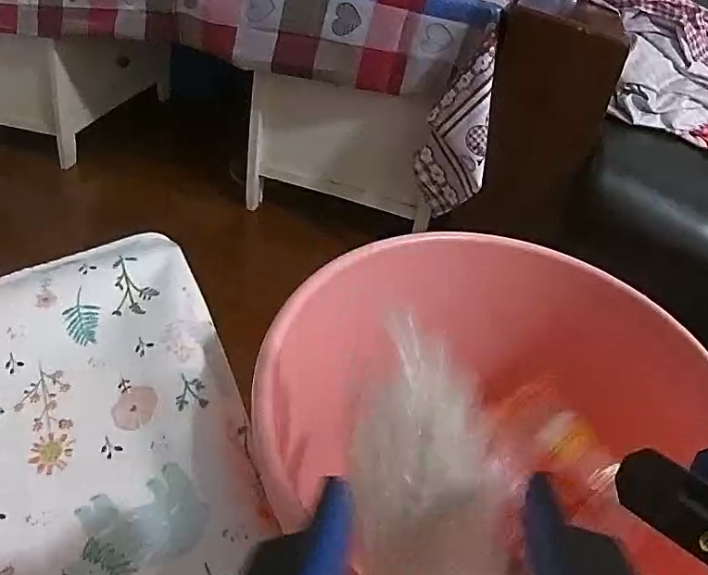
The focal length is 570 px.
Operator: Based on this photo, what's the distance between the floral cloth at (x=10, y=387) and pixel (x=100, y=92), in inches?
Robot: 50.3 inches
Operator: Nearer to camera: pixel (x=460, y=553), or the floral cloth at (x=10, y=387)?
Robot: Pixel (x=460, y=553)
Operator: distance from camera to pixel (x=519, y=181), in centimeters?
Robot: 86.2 centimeters
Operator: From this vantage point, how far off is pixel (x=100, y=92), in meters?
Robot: 1.279 meters
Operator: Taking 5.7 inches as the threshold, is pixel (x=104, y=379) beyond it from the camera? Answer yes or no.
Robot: Yes
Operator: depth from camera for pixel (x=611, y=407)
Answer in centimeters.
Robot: 29.5 centimeters
